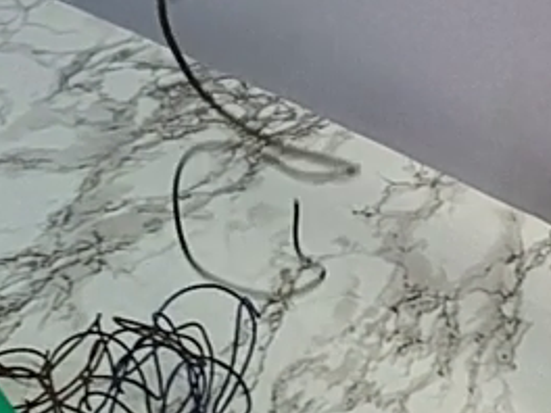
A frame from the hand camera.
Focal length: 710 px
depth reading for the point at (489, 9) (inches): 21.3
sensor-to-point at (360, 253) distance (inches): 19.2
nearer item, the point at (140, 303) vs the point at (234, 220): point at (140, 303)
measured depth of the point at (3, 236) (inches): 17.4
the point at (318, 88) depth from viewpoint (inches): 26.1
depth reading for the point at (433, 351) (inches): 17.0
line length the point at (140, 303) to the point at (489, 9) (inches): 14.0
